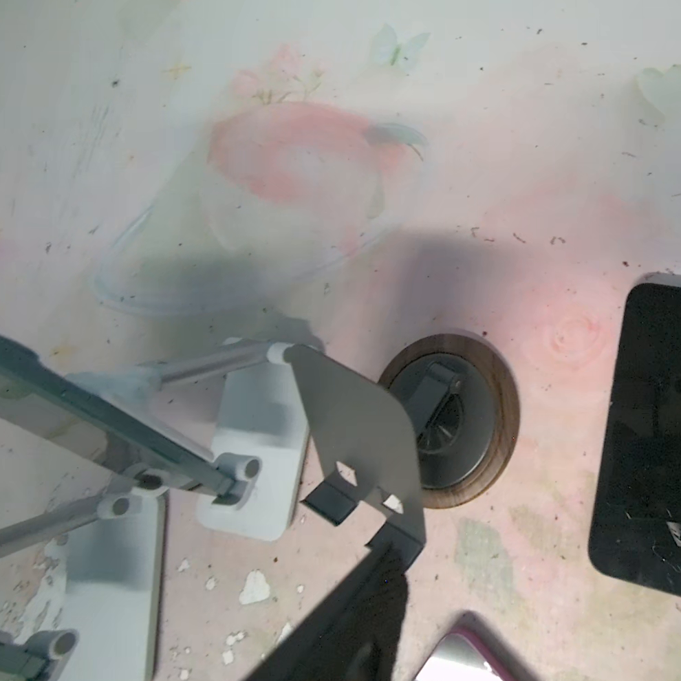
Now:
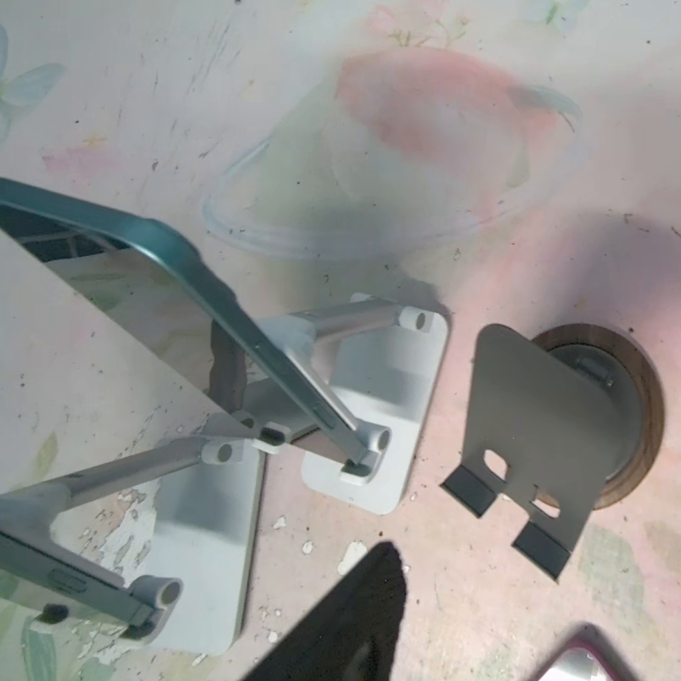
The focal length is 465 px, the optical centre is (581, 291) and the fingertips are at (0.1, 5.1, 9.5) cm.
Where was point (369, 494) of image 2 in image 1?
[255, 524]
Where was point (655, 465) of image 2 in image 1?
[513, 454]
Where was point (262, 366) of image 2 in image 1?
[79, 413]
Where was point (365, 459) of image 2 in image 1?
[233, 488]
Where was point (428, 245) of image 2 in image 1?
[300, 284]
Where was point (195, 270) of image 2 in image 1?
out of view
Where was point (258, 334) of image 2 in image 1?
[63, 384]
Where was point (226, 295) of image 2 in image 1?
[16, 353]
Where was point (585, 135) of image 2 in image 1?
[432, 161]
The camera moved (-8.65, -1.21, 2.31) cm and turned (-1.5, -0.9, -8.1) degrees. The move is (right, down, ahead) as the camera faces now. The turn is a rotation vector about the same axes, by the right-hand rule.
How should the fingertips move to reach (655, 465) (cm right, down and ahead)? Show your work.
In image 1: (513, 454)
Lens distortion: small
Without the rotation = (513, 454) rotated by (1.5, 0.9, 8.1) degrees = (500, 430)
Shift in x = 500 - 655 = -155 px
Pixels from centre = 500 - 581 = -81 px
Depth = (focal length * move right - pixels from centre * move ahead) / shift = (465 * (-8.65) - (-81) * 2.31) / (-155) = (-4022.25 - (-187.11)) / (-155) = -3835.14 / (-155) = 24.7 cm
Right of the camera ≈ 3.9 cm
Down from the camera ≈ 8.6 cm
From the fingertips = (right, down, depth) - fingertips = (3.9, 8.6, 24.7) - (0.1, 5.1, 9.5) = (3.8, 3.5, 15.2) cm
If I closed now, would that point be between the fingertips? no
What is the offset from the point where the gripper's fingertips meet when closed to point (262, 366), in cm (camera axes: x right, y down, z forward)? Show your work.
In image 1: (79, 413)
Lens distortion: small
Without the rotation = (79, 413) rotated by (1.5, 0.9, 8.1) degrees = (86, 328)
Shift in x = 86 - 262 = -176 px
Pixels from centre = 86 - 581 = -495 px
Depth = (focal length * move right - pixels from centre * move ahead) / shift = (465 * (-8.65) - (-495) * 2.31) / (-176) = (-4022.25 - (-1143.45)) / (-176) = -2878.8 / (-176) = 16.4 cm
Right of the camera ≈ -11.3 cm
Down from the camera ≈ 2.4 cm
From the fingertips = (right, down, depth) - fingertips = (-11.3, 2.4, 16.4) - (0.1, 5.1, 9.5) = (-11.4, -2.7, 6.9) cm
If I closed now, would that point be between the fingertips? no
